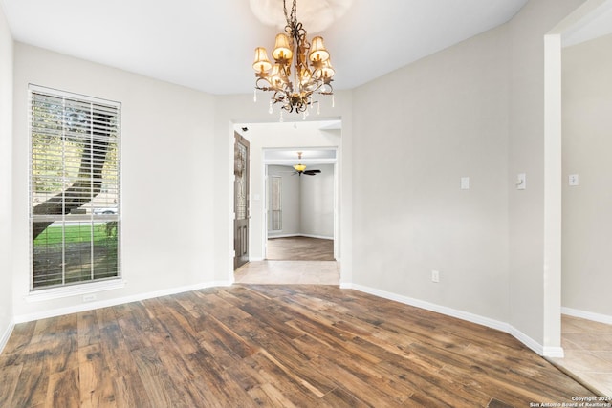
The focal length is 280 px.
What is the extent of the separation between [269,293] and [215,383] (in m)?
1.91

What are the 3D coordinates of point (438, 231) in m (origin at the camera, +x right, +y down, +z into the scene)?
(1.45, 0.30, 3.07)

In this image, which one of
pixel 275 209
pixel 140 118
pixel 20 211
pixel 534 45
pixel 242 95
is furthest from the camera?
pixel 275 209

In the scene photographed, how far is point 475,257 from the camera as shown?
280 centimetres

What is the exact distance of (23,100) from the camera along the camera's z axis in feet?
9.16

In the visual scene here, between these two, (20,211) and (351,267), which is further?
(351,267)

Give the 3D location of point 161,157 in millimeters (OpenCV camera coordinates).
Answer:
(-1877, -607, 3637)

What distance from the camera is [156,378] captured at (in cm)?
190

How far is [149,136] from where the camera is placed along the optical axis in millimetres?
3549

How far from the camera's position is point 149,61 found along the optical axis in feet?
10.5

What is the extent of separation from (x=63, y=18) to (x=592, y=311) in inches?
225

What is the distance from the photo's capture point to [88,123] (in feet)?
10.4

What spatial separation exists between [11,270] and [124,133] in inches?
69.6

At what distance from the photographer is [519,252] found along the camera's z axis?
2.45 m

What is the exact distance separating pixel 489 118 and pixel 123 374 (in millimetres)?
3710

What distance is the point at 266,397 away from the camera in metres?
1.71

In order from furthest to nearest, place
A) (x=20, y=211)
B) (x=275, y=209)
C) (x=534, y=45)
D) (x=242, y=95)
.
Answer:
(x=275, y=209) → (x=242, y=95) → (x=20, y=211) → (x=534, y=45)

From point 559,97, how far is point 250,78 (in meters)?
3.17

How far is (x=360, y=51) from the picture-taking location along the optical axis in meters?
3.03

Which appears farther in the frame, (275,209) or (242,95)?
(275,209)

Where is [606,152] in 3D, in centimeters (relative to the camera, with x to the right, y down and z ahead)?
(293, -50, 274)

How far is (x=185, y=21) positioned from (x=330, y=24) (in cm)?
131

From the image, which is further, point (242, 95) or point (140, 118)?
point (242, 95)
